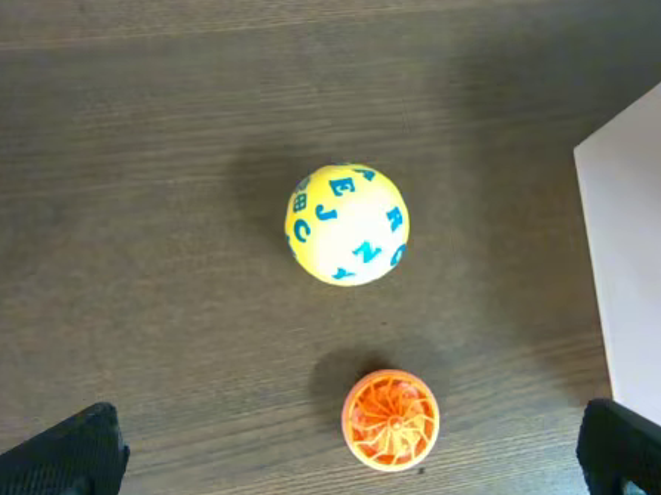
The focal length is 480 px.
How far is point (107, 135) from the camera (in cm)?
29.5
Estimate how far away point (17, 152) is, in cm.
28.8
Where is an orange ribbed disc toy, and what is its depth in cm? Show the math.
Position in the image: (389, 411)
Edges: (390, 370), (390, 470)
Span in pixels = 470 - 370 = 100 px
Physical span ≈ 5.1 cm
Depth = focal length × physical span / span in pixels = 480 × 5.1 / 100 = 24.5 cm
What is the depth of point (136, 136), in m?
0.296
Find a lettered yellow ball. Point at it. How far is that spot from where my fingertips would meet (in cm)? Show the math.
Where the fingertips would meet: pixel (352, 428), depth ≈ 9.5 cm
Lettered yellow ball: pixel (346, 213), depth ≈ 23.2 cm
Forward = object depth - fingertip depth = 23.2 - 9.5 = 13.7 cm
Right of the fingertips ≈ -0.4 cm
Down from the fingertips ≈ -5.5 cm
Straight-line distance = √(forward² + right² + down²) = √(13.7² + (-0.4)² + (-5.5)²) = 14.8 cm
